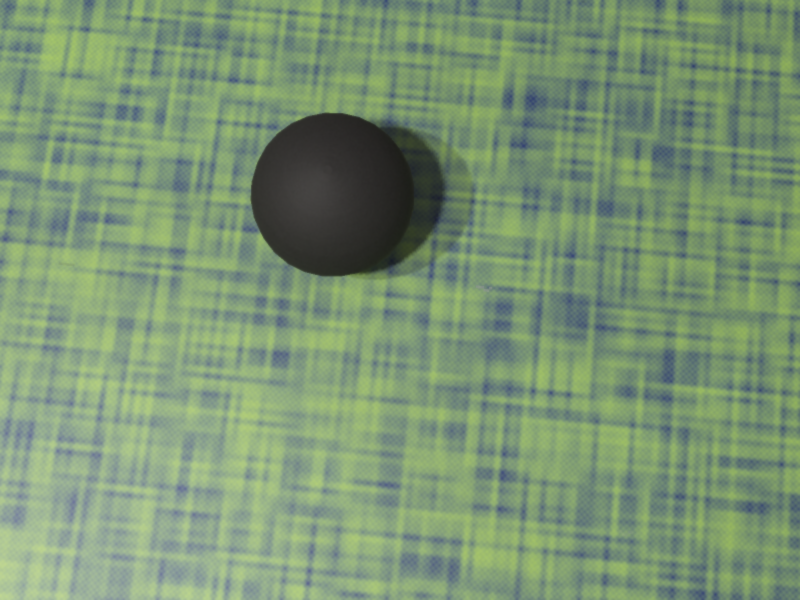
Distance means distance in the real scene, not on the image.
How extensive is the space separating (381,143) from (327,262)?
0.029 m

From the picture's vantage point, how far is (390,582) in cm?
25.0

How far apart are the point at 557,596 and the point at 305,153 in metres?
0.117

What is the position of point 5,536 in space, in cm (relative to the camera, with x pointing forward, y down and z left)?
(25.3, 5.6, 9.3)

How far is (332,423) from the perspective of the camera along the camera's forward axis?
0.258 metres

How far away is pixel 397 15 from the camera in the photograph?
0.278 meters

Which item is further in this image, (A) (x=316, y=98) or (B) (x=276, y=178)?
(A) (x=316, y=98)

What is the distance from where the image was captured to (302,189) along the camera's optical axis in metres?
0.231

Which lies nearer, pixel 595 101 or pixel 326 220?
pixel 326 220

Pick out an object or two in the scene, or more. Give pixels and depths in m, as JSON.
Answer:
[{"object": "ball", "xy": [332, 194], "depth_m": 0.230}]

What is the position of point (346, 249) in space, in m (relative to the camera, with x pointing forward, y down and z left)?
(0.236, -0.011, 0.012)

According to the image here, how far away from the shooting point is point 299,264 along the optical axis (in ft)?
0.796

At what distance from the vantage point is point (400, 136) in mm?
272

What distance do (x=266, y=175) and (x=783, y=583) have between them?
0.152 meters

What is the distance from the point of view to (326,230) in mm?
232

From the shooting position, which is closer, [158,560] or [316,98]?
[158,560]

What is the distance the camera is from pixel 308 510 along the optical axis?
0.254 meters
